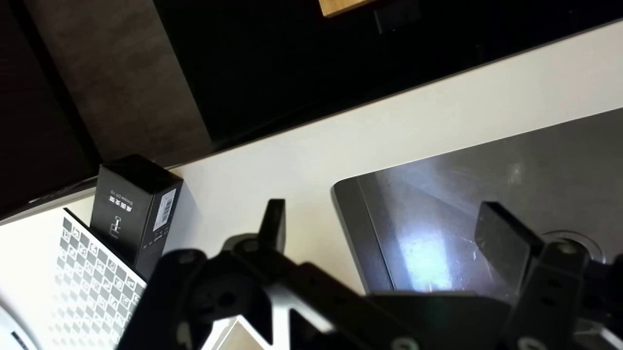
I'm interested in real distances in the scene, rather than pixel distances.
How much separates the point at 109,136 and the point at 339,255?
4.953 ft

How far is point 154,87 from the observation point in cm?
148.0

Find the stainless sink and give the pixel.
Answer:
(357, 219)

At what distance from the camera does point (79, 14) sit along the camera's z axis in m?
1.477

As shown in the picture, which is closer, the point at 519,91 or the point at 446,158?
the point at 519,91

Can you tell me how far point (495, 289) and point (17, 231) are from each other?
879 millimetres

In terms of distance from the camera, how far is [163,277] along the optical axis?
0.099 metres

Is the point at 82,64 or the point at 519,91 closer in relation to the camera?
the point at 519,91

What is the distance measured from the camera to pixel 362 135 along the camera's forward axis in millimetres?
433

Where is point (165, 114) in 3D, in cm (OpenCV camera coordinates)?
(-62.6, -26.1, 150.6)

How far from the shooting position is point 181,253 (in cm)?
10.7

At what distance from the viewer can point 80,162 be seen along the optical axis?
1.583 m

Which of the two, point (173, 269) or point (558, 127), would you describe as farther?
point (558, 127)

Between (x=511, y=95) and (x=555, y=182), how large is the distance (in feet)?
0.864

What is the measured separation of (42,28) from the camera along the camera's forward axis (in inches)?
61.01

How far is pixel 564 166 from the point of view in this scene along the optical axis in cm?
54.6

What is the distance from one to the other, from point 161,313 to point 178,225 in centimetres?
50.3

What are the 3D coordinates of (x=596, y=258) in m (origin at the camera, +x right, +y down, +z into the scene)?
(0.460, 0.134, 0.582)
